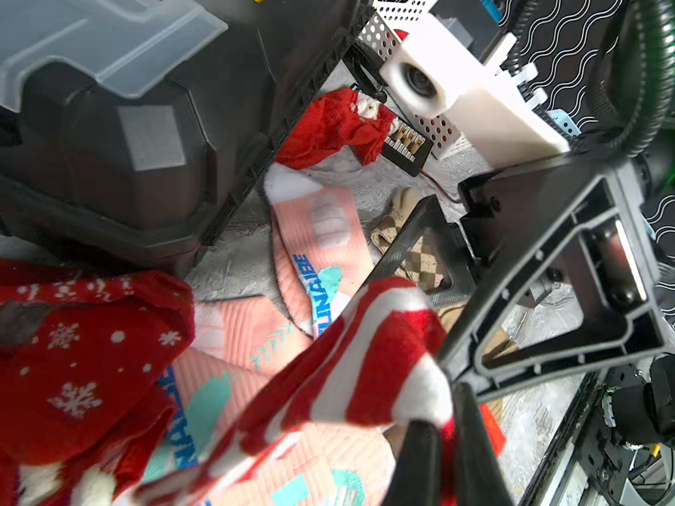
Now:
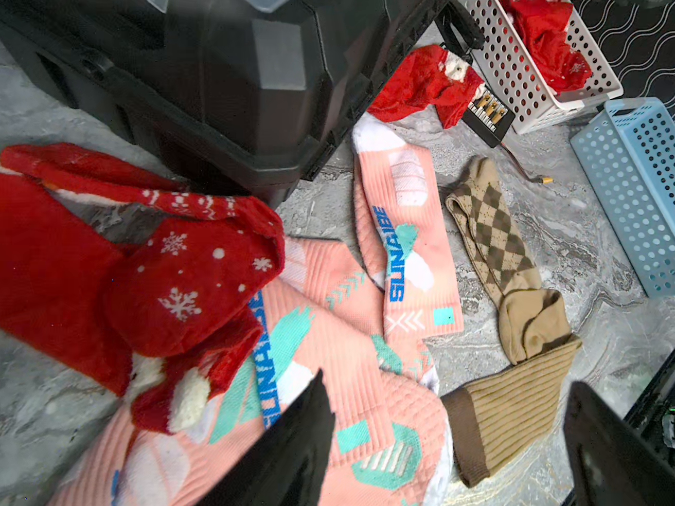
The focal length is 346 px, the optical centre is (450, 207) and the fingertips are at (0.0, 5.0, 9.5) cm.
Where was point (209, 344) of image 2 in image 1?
[112, 436]
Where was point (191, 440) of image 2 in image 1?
out of view
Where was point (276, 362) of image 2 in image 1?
[195, 437]
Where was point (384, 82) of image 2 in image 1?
[286, 134]
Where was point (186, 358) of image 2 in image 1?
[85, 457]
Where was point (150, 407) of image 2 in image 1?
out of view
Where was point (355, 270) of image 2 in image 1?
[280, 322]
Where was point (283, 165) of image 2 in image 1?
[177, 236]
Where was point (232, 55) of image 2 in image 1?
[99, 143]
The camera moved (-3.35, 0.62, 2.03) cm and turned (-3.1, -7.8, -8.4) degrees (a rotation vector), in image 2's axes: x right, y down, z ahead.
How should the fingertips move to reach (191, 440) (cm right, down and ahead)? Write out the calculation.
In image 1: out of view, so can't triangulate
Depth ~ 21.4 cm
Right of the camera ~ -16.1 cm
Down from the camera ~ 13.6 cm
From the fingertips = (right, down, depth) - fingertips = (-16.1, 13.6, 21.4) - (0.0, 5.0, 9.5) = (-16.1, 8.6, 11.9) cm
Would closing now pinch that exact spot? no
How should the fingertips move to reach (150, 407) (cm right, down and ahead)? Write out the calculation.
In image 1: out of view, so can't triangulate
Depth ~ 18.3 cm
Right of the camera ~ -15.9 cm
Down from the camera ~ 9.9 cm
From the fingertips = (right, down, depth) - fingertips = (-15.9, 9.9, 18.3) - (0.0, 5.0, 9.5) = (-15.9, 4.9, 8.8) cm
Would closing now pinch that exact spot? no
